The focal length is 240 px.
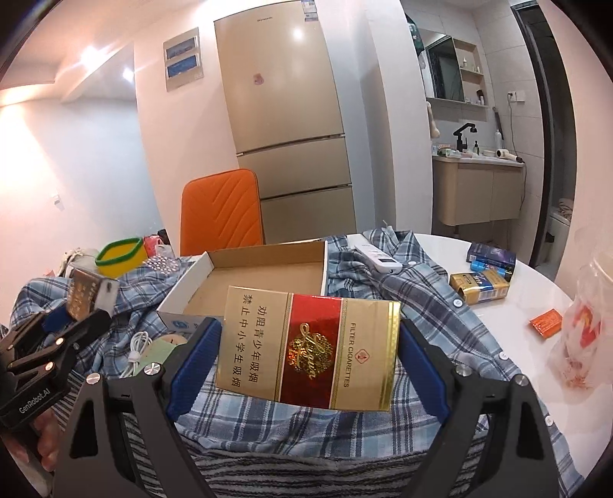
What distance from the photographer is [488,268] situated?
305 millimetres

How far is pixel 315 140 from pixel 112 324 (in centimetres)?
103.8

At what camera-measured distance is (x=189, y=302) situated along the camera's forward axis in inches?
14.47

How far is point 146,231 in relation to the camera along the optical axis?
284.1 cm

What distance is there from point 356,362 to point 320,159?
107.2cm

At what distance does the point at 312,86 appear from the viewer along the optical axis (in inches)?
34.69

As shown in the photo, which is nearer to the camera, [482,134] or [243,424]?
[243,424]

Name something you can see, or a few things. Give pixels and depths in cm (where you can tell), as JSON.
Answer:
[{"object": "gold-and-red cigarette carton", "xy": [307, 353], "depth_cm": 10.1}, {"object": "open cardboard box", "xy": [264, 268], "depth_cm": 43.3}, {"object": "gold-and-blue packet", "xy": [479, 291], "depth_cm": 24.9}, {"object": "white remote", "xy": [377, 255], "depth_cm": 36.8}, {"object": "small orange box", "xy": [546, 324]}, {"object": "plastic bag", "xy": [582, 326]}]

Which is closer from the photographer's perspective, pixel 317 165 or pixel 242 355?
pixel 242 355

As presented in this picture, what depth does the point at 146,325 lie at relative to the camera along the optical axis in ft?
1.074

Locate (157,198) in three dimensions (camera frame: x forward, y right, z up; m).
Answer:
(1.625, -1.223, 0.478)

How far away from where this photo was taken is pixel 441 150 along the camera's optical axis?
1065 millimetres

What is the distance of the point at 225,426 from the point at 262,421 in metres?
0.037

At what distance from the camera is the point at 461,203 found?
3.851ft

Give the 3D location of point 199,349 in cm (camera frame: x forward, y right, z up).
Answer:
(8.5, -4.4, -3.9)

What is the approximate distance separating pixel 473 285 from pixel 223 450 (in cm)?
34.3

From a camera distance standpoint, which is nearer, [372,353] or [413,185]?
[372,353]

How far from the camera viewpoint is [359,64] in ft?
3.733
